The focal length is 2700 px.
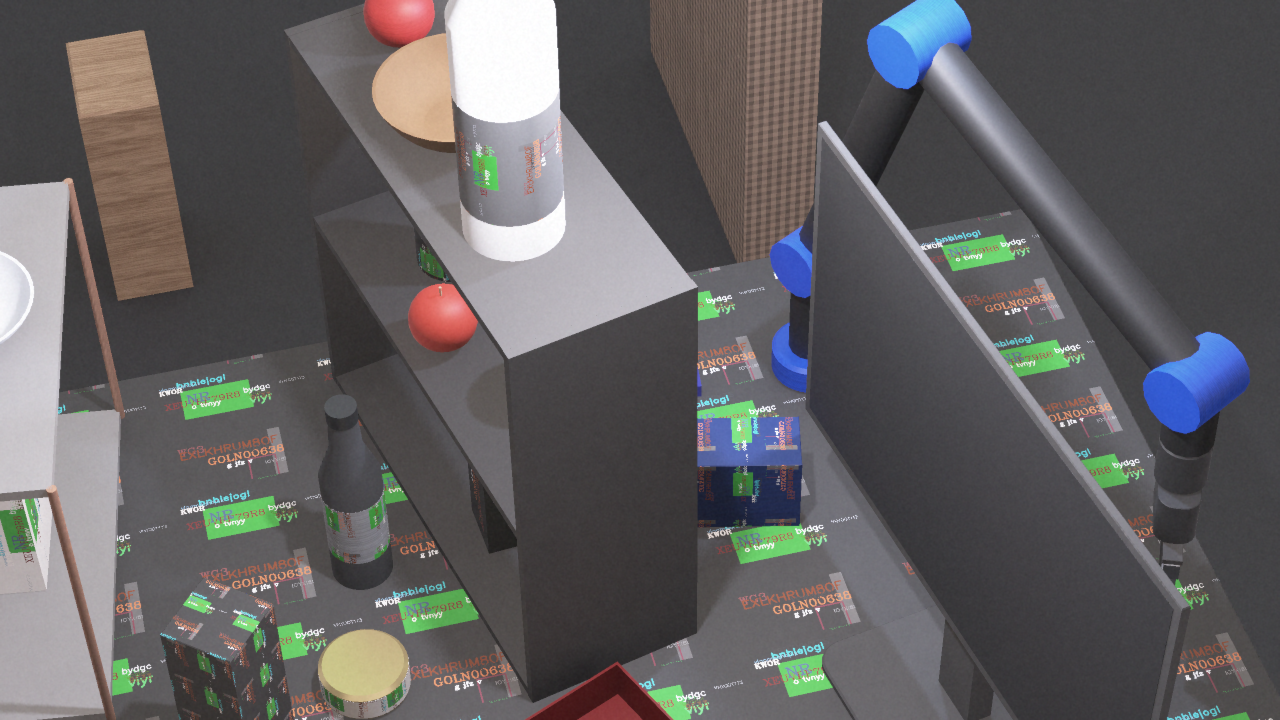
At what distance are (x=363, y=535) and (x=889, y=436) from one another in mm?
519

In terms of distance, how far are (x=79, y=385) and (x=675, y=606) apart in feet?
5.352

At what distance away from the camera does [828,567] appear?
2.642 meters

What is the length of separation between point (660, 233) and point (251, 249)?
0.623 metres

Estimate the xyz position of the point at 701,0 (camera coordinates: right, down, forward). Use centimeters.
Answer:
(9.0, -52.7, 396.3)

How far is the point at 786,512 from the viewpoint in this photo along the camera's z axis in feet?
8.739

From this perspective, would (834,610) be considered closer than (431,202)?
No

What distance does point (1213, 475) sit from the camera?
3772 millimetres

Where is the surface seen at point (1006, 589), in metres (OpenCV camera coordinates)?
(0.309, 0.194, 2.278)

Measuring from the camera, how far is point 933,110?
14.154 feet

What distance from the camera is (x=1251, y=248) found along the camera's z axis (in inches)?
160.84

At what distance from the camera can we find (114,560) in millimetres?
2647

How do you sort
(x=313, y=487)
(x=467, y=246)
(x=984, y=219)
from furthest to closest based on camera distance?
(x=984, y=219)
(x=313, y=487)
(x=467, y=246)

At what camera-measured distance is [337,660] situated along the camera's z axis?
8.293 feet

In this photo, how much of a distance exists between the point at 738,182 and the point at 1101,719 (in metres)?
1.875

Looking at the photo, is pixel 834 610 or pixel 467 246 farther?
pixel 834 610

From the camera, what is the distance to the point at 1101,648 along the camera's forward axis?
213.1cm
